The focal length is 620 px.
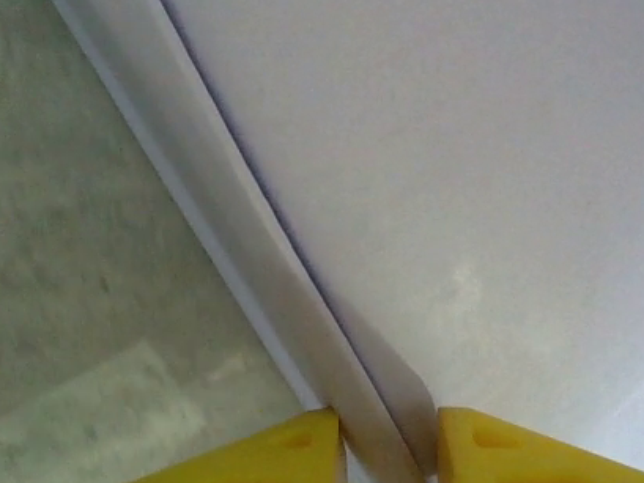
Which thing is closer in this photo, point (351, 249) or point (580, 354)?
point (351, 249)

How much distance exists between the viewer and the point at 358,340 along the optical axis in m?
0.124

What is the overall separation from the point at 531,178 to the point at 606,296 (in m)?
0.045

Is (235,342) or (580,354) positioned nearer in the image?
(235,342)

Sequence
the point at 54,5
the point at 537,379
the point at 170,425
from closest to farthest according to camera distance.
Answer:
the point at 54,5
the point at 170,425
the point at 537,379

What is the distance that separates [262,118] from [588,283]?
9.5 cm

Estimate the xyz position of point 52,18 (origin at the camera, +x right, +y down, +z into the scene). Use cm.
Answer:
(-4.1, -3.4, 9.7)

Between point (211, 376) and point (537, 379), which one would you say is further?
point (537, 379)

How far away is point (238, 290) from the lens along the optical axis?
109mm

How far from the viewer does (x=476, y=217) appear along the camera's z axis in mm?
132

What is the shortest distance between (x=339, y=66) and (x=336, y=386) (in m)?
0.057

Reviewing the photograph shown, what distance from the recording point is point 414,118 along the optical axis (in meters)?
0.121

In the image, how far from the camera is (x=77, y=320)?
10.8cm

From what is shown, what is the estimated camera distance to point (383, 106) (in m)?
0.118

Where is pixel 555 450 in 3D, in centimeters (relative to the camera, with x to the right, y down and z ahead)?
(2.8, 2.5, 7.3)

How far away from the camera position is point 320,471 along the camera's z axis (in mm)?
72

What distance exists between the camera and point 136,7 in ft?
0.317

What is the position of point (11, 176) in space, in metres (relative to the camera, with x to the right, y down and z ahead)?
(-0.048, -0.010, 0.099)

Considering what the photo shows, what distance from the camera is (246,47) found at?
105 millimetres

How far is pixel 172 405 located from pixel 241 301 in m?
0.024

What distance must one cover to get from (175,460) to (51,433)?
0.023m

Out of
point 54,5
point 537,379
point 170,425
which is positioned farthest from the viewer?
point 537,379
